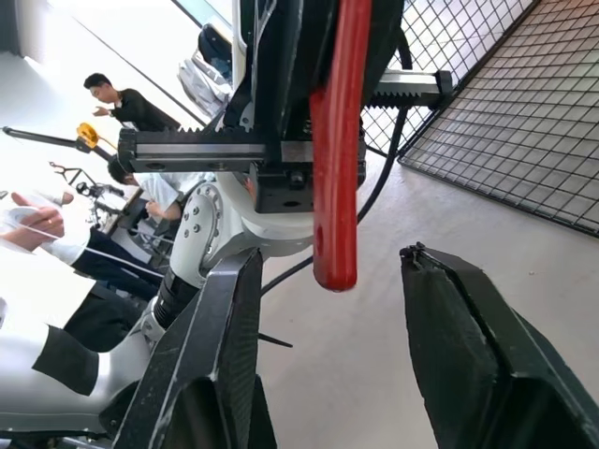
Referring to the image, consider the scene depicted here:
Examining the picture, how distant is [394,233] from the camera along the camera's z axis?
0.314 m

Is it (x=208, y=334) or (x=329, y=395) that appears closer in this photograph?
(x=208, y=334)

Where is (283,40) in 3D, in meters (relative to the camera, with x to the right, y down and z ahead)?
(-0.002, -0.041, 0.083)

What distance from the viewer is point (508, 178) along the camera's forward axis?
253 millimetres

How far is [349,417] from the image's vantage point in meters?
0.231

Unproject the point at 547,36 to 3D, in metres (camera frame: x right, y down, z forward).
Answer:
(0.213, -0.156, 0.304)

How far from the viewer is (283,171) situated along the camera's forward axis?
11.8 cm

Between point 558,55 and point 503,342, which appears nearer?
point 503,342

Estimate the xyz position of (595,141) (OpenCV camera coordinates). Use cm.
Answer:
(18.1, -4.8, 21.8)

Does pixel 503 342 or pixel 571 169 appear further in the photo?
pixel 571 169

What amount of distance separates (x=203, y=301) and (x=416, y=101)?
10.1 cm

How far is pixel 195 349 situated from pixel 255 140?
72 millimetres

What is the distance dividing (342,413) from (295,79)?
0.733 ft

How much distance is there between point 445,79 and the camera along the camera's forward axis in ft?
0.421

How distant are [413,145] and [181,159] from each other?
30.0 cm

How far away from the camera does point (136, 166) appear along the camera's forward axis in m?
0.111

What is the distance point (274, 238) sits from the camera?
0.672 ft

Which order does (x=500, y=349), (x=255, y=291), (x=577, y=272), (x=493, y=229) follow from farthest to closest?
(x=493, y=229), (x=577, y=272), (x=255, y=291), (x=500, y=349)

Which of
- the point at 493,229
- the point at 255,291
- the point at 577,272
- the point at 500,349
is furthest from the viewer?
the point at 493,229

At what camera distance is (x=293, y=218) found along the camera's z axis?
0.174m

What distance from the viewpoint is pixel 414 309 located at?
3.54 inches

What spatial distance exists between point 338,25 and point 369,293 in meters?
0.246

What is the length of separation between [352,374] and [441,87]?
19.6 centimetres
